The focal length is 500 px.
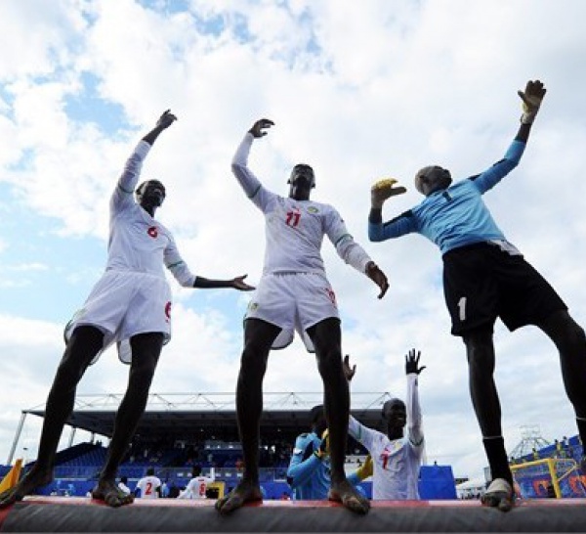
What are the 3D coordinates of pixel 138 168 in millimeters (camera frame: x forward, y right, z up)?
(3707, -1150, 729)

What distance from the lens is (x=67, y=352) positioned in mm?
3156

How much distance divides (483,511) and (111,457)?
2173 mm

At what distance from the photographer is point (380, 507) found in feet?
7.96

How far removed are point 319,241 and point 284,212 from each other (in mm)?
323

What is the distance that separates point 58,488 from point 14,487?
825 inches

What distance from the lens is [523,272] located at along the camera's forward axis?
3.01m

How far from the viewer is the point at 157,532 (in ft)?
7.85

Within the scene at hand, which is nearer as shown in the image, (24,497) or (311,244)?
(24,497)

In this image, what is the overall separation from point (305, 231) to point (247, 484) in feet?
5.44

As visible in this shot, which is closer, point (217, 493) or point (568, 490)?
point (568, 490)

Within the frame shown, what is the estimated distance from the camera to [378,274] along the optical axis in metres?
3.19

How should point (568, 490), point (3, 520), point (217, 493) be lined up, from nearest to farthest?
1. point (3, 520)
2. point (568, 490)
3. point (217, 493)

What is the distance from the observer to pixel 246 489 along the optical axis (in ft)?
8.65

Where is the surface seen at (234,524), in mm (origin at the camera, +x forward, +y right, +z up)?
(2361, -275, -1218)

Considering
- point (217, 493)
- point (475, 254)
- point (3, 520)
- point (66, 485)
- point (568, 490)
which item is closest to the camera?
point (3, 520)

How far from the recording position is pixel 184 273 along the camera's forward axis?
4.42 metres

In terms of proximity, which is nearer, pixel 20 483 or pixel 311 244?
pixel 20 483

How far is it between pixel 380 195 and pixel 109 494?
2.64 m

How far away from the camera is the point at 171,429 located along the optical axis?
36594 mm

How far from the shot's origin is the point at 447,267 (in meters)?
3.29

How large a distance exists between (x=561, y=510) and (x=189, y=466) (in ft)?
108

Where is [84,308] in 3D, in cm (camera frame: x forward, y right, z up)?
(329, -138, -27)
